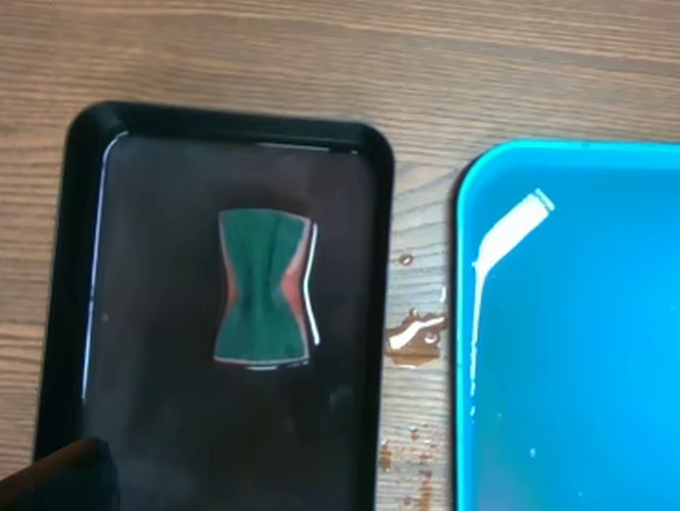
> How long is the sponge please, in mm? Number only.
94
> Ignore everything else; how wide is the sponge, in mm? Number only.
46
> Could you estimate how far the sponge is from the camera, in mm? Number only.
352
